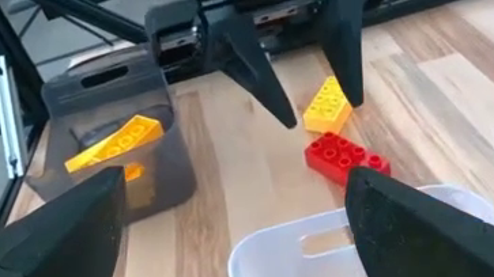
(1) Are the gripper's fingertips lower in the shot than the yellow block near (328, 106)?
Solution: yes
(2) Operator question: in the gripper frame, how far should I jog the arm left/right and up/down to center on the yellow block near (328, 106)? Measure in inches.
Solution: right by 4.5 in, then down by 3.4 in
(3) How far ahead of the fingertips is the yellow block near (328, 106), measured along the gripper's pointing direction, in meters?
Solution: approx. 0.294 m
